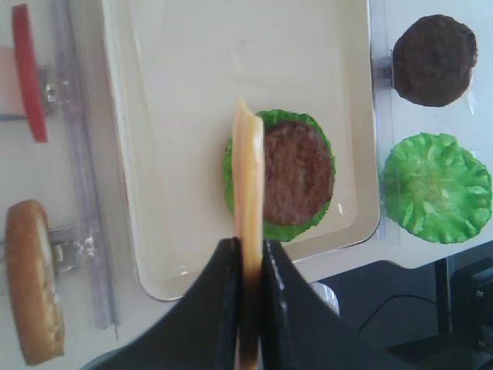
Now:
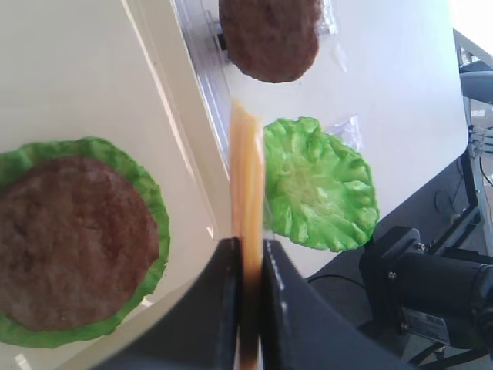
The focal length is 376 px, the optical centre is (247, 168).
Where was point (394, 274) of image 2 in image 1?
[481, 293]
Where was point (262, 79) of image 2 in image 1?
[416, 102]
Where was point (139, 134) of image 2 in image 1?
[323, 122]
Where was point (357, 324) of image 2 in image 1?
[438, 330]
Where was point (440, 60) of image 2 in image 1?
out of view
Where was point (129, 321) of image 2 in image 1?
[290, 245]
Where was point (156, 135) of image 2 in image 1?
[333, 126]
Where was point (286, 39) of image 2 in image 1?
[445, 76]
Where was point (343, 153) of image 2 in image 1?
[472, 164]
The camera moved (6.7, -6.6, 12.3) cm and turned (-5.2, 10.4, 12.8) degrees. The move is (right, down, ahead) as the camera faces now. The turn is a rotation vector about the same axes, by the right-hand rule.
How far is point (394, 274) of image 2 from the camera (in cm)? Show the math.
Match in image 1: (481, 293)
Lens distortion: small
Corrected for the turn = (481, 293) rotated by (5.2, -10.4, -12.8) degrees = (407, 205)
Disparity in y = 205 - 274 = -69 px
Pixels from centre = 205 - 168 = 37 px
Depth = (focal length * move down - pixels from centre * move ahead) / disparity = (376 * (-6.6) - 37 * 12.3) / (-69) = (-2481.6 - 455.1) / (-69) = -2936.7 / (-69) = 42.6 cm
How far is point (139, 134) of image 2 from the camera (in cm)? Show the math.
Match in image 1: (323, 122)
Lens distortion: small
Corrected for the turn = (323, 122) rotated by (5.2, -10.4, -12.8) degrees = (239, 80)
Disparity in x = 239 - 139 = 100 px
Pixels from centre = 239 - 247 = -8 px
Depth = (focal length * move right - pixels from centre * move ahead) / disparity = (376 * 6.7 - (-8) * 12.3) / 100 = (2519.2 - (-98.4)) / 100 = 2617.6 / 100 = 26.2 cm
